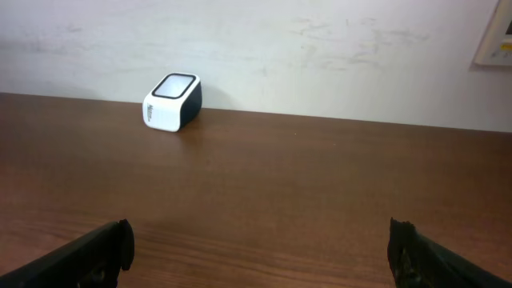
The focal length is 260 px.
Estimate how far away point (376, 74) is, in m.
0.558
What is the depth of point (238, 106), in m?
0.643
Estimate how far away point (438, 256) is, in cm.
6.9
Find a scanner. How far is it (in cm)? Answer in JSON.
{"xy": [172, 102], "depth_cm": 51.8}
